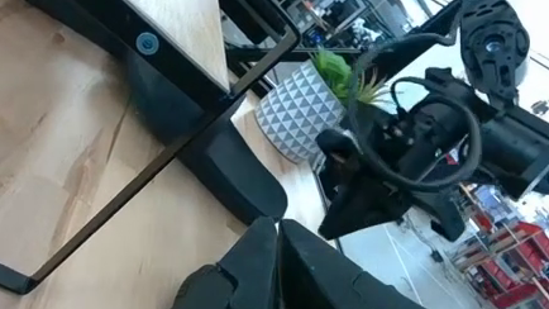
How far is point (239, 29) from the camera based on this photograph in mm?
974

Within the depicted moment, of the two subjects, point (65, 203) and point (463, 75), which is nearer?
point (65, 203)

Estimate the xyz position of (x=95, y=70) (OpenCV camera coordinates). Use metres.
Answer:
(-0.164, -0.077, 0.364)

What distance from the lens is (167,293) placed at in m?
0.27

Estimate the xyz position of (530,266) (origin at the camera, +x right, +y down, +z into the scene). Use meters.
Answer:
(2.041, 0.899, 3.413)

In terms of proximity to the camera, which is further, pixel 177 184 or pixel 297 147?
pixel 297 147

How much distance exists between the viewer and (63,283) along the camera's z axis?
0.706 feet

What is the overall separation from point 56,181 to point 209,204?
153mm

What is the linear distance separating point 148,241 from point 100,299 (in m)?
0.07

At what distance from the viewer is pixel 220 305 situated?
60mm

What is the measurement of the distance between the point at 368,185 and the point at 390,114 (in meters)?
0.07

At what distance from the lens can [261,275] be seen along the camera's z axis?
0.232 feet

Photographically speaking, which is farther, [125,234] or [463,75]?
[463,75]

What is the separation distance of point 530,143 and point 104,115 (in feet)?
1.24

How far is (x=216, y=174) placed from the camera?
389 millimetres

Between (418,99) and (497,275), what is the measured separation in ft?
12.20

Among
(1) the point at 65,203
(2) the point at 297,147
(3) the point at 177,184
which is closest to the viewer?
(1) the point at 65,203

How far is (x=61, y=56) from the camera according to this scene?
1.098 ft

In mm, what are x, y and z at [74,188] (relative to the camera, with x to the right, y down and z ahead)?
(-133, 22, 261)

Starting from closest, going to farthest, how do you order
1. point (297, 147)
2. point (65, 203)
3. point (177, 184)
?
point (65, 203) → point (177, 184) → point (297, 147)

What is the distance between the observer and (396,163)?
0.40 meters

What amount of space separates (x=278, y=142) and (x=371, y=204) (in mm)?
250

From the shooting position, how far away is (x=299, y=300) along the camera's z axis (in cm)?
8.0
